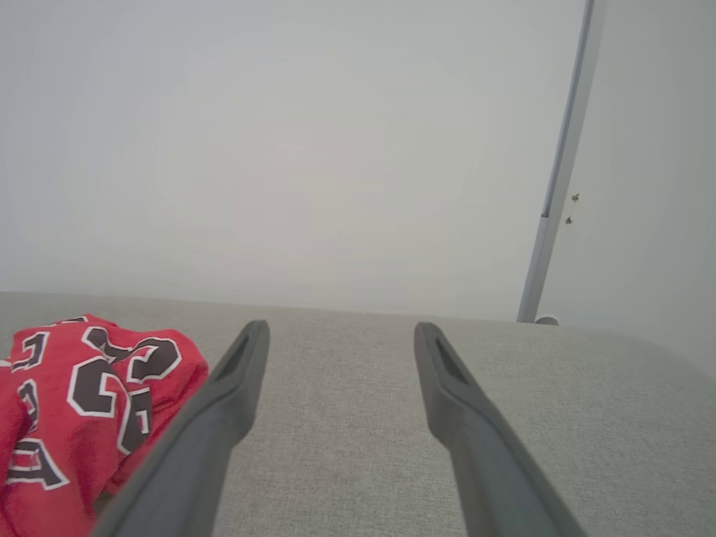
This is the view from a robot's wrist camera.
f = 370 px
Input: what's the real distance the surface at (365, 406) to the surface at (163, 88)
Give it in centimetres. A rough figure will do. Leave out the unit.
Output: 52
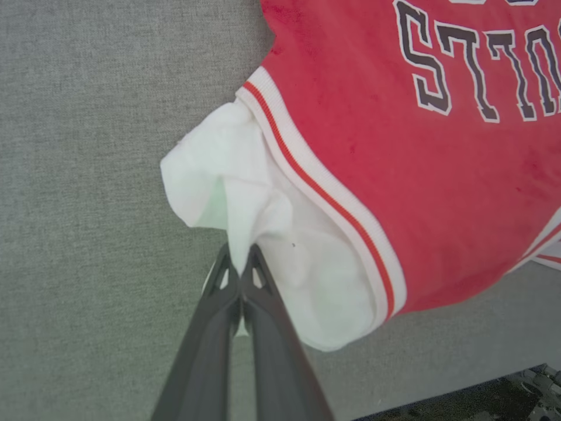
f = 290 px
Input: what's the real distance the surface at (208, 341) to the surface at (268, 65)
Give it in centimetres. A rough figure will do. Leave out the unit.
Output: 11
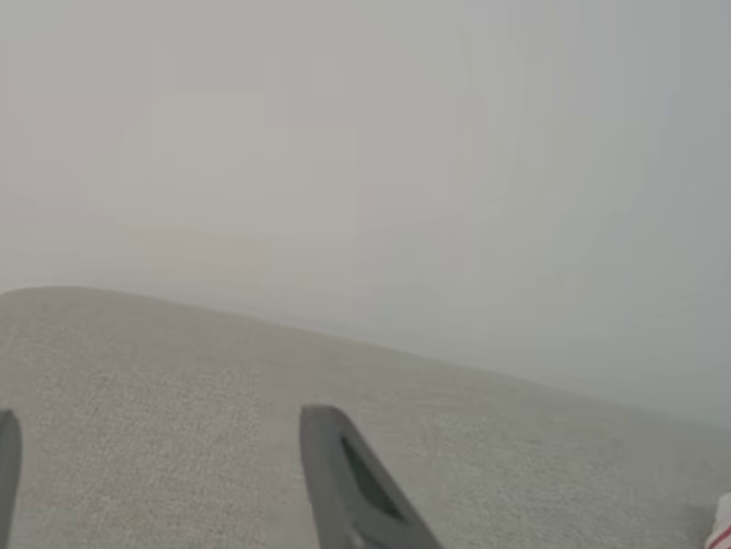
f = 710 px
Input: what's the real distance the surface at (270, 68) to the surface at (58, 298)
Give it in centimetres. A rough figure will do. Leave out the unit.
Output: 25
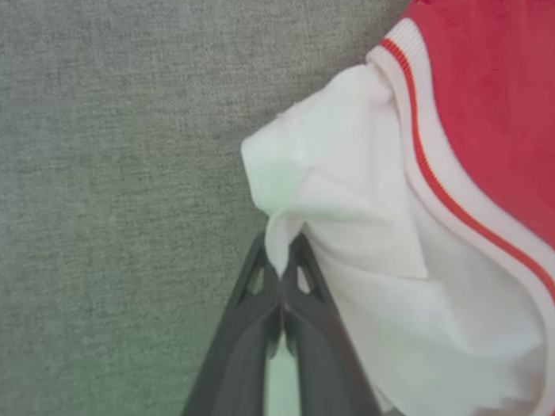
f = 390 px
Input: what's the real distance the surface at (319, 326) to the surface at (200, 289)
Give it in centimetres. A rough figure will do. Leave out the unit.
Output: 5
